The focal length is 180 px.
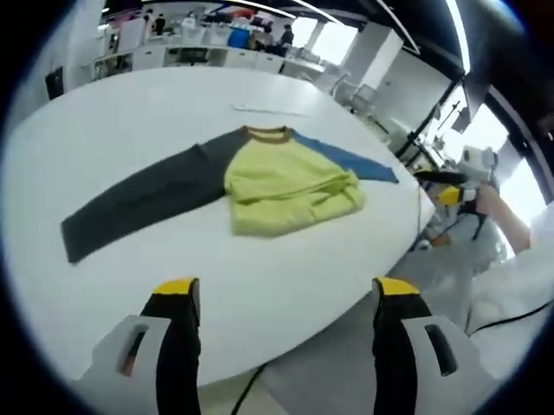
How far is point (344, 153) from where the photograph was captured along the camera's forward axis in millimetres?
549

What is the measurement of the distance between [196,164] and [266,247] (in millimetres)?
199

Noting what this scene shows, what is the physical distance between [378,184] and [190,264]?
0.54 m

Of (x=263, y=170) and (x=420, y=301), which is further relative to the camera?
(x=263, y=170)

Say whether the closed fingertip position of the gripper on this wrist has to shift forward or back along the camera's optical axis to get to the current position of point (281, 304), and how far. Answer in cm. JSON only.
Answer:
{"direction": "forward", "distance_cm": 9.5}

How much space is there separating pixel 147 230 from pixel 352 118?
1.05m

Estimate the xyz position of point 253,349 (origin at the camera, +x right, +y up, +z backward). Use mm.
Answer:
(-38, -178, -169)

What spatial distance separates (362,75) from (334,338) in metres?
4.70

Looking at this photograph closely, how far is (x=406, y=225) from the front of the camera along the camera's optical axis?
0.45 m

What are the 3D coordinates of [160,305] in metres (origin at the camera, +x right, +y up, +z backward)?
(-0.064, -0.053, -0.068)

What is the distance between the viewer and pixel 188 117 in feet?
1.30

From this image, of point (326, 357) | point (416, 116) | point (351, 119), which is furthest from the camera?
point (416, 116)

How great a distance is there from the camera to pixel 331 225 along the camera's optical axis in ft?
1.12

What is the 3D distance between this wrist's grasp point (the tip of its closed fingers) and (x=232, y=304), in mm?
123

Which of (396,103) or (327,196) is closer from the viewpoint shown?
(327,196)

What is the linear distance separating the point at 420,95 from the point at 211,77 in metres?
4.96

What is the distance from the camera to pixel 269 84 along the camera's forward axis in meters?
0.79

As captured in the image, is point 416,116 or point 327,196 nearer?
point 327,196

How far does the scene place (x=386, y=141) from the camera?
216.4 centimetres

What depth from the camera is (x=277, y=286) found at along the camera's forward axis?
0.23 metres

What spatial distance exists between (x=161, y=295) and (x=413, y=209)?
685 millimetres

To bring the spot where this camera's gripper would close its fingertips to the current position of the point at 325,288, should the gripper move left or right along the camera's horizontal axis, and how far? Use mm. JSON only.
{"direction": "right", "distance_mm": 65}

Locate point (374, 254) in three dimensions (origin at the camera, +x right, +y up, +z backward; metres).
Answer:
(0.184, -0.105, -0.334)

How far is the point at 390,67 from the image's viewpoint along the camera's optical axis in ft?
11.00

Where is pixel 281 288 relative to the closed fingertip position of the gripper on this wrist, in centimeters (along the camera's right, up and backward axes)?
(-0.1, -6.7, -11.0)

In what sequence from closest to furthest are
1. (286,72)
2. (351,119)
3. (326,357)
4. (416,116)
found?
(326,357) → (351,119) → (286,72) → (416,116)

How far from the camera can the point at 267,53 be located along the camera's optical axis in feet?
6.29
